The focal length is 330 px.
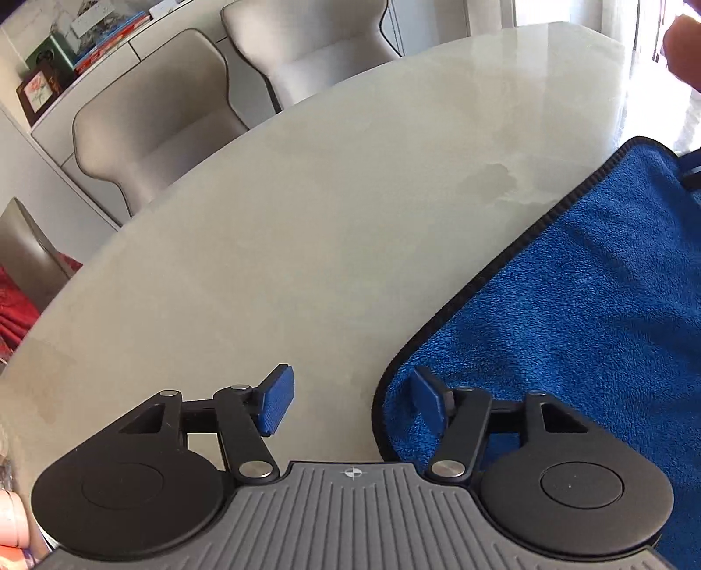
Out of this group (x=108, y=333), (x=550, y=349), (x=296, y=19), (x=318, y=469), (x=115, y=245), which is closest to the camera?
(x=318, y=469)

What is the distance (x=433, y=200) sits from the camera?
8.41 inches

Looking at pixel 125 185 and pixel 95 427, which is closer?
pixel 95 427

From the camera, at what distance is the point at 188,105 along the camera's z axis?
638 millimetres

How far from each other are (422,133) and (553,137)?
0.386 ft

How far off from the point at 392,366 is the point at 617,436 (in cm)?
13.0

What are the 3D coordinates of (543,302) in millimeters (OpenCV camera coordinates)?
(102, 4, 160)

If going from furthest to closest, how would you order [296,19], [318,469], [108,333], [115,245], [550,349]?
[296,19]
[115,245]
[108,333]
[550,349]
[318,469]

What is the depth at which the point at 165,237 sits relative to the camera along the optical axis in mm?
272

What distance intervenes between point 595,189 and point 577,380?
0.472 feet

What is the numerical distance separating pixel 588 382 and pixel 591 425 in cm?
9.0

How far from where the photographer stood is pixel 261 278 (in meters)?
0.216

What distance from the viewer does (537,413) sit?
0.255ft

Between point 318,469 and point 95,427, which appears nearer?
point 318,469

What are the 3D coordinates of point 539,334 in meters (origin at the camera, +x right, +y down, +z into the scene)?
(0.096, 0.020, 0.153)

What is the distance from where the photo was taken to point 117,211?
0.887 metres

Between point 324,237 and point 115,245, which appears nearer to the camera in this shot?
point 324,237

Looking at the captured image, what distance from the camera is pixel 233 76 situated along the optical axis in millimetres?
724

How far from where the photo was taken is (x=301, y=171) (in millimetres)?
262

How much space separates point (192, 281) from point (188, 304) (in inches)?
0.82

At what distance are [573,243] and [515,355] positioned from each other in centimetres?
8.7

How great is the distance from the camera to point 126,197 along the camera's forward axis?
68.8 cm

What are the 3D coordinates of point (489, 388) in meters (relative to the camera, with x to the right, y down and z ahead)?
(0.065, 0.045, 0.147)
